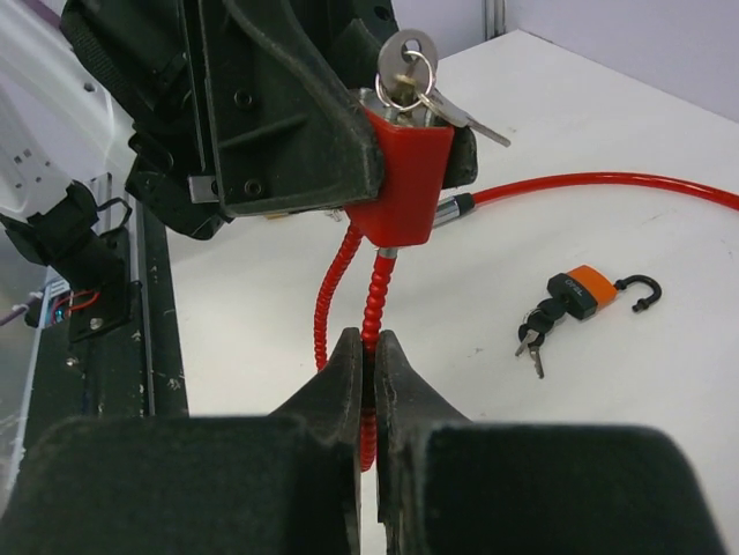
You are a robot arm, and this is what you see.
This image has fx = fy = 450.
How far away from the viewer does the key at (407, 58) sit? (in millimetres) 101 millimetres
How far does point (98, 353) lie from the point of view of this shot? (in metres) 0.497 metres
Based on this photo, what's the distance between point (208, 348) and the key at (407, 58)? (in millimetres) 431 millimetres
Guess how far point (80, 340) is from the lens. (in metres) 0.512 metres
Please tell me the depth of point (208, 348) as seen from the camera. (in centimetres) 47.4 centimetres
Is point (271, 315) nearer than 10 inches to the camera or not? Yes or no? no
